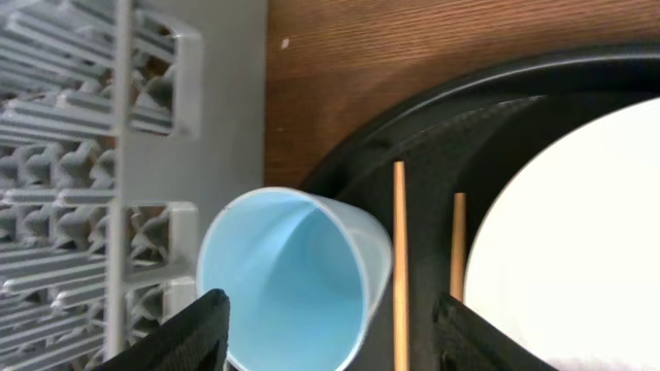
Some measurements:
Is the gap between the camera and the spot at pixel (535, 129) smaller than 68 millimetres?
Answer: No
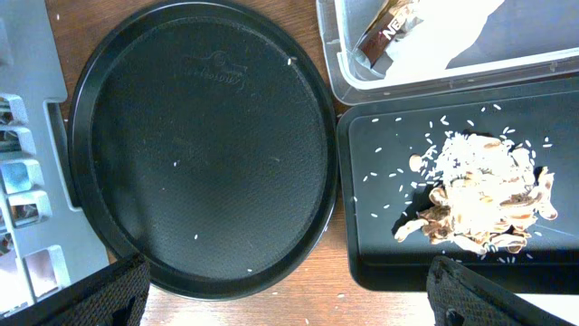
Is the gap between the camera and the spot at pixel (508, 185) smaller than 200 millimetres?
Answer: No
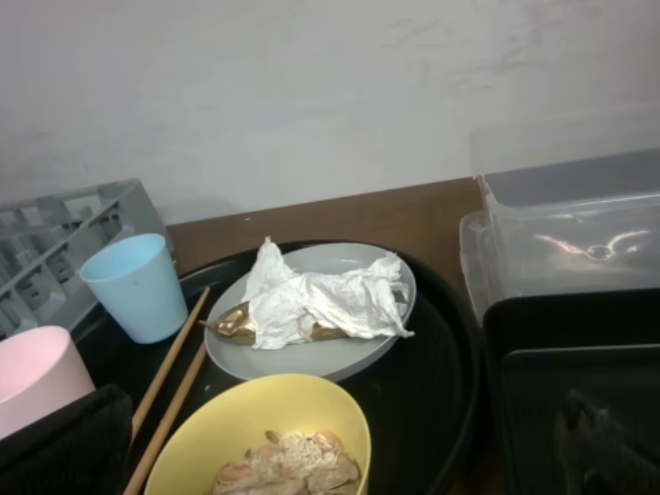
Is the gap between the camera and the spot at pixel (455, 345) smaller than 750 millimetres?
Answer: Yes
